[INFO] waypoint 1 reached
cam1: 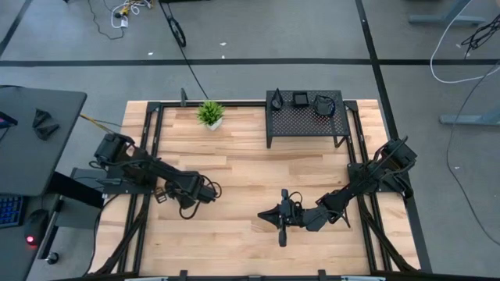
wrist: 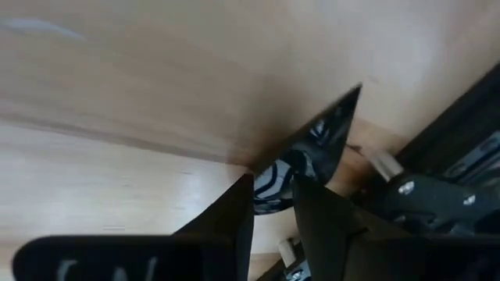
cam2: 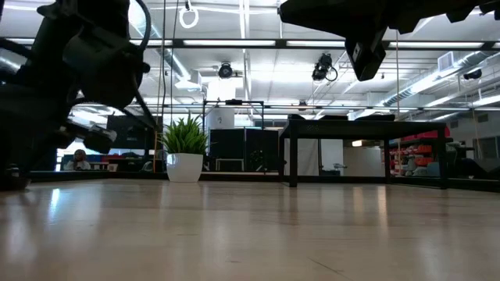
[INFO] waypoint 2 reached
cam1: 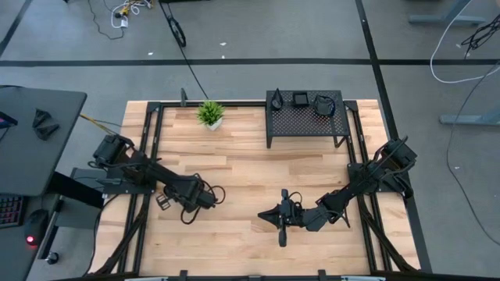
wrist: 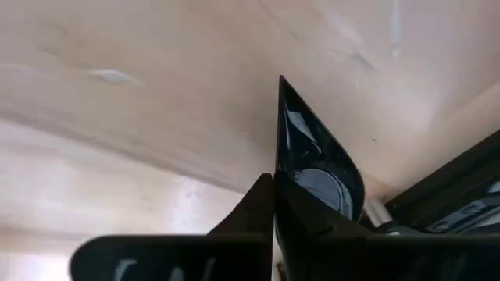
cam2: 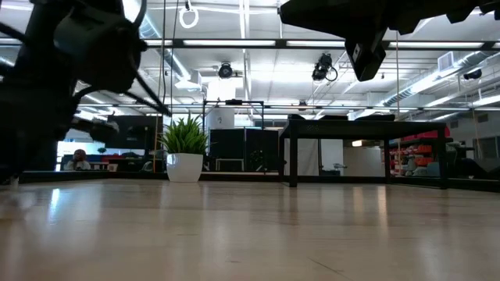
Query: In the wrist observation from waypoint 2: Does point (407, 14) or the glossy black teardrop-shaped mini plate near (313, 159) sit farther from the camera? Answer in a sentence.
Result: Between the glossy black teardrop-shaped mini plate near (313, 159) and point (407, 14), the one that lies farther from the camera is the glossy black teardrop-shaped mini plate near (313, 159).
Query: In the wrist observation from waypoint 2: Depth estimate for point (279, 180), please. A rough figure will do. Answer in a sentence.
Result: The range from the camera to point (279, 180) is 10 centimetres.
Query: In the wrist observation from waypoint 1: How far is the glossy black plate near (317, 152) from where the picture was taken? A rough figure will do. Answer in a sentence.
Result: The glossy black plate near (317, 152) is at a depth of 12 centimetres.
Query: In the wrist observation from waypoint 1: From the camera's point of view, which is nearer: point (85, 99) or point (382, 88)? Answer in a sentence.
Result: Of point (85, 99) and point (382, 88), nearest the camera position is point (85, 99).
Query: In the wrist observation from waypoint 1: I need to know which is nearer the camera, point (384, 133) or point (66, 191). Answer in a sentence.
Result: Between point (384, 133) and point (66, 191), the one closer to the camera is point (66, 191).
